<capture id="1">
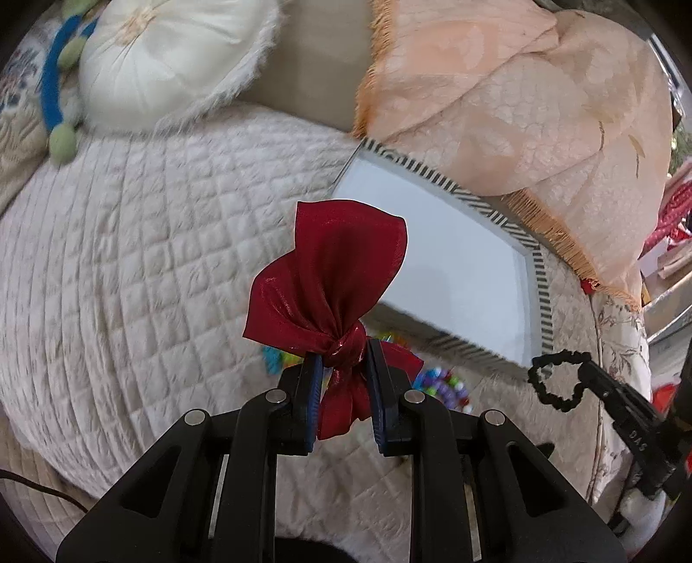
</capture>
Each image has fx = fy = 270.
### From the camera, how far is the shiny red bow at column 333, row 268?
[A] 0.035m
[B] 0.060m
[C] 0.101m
C

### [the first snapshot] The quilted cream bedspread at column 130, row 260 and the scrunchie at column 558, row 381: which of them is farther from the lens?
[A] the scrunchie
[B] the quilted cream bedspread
A

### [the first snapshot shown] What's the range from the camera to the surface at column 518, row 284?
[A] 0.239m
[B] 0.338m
B

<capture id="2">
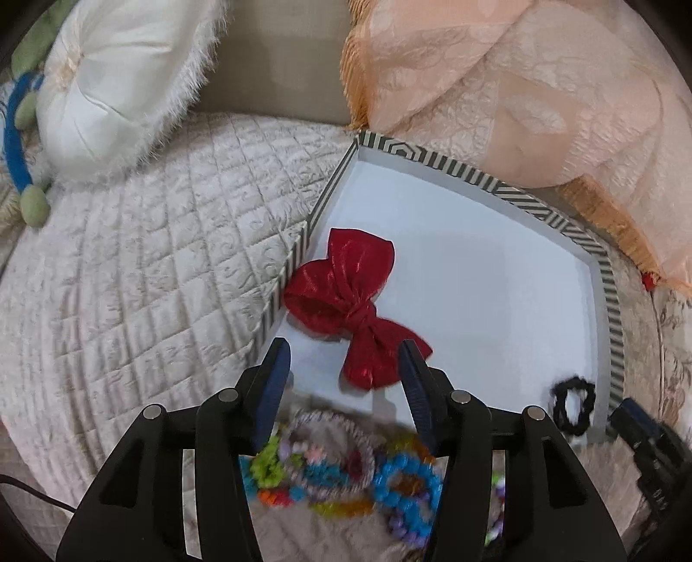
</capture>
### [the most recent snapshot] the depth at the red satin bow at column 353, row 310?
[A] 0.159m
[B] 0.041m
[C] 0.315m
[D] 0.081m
A

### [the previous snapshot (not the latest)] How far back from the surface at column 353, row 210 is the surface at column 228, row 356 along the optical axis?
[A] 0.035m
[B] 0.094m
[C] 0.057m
B

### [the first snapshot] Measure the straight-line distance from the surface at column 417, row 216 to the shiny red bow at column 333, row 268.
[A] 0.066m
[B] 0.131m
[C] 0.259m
C

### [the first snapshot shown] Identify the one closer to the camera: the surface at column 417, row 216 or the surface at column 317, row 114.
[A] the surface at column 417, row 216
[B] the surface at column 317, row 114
A

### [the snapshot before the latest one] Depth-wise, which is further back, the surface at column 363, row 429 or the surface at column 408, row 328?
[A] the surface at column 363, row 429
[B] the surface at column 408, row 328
B

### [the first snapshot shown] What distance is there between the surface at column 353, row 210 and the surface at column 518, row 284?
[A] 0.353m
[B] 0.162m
A

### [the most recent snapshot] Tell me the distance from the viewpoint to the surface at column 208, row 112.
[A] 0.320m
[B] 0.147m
A

